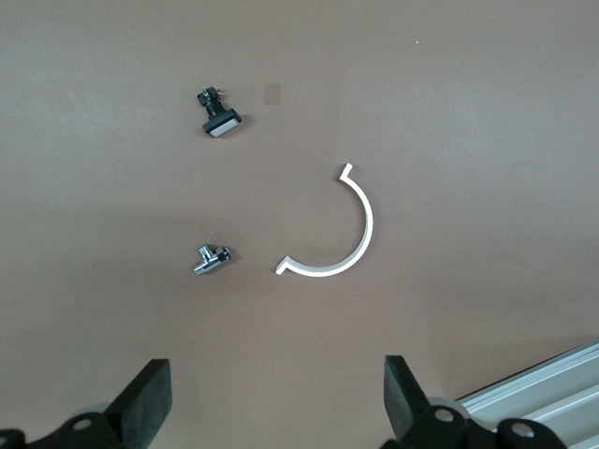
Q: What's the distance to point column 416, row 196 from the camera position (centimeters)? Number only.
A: 54.2
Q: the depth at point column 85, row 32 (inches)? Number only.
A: 20.3
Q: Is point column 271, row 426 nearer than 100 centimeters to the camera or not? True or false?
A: True.
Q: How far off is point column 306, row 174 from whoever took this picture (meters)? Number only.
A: 0.542
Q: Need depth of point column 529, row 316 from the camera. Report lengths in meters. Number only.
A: 0.568
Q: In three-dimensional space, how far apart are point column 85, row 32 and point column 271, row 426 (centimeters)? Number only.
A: 67.9
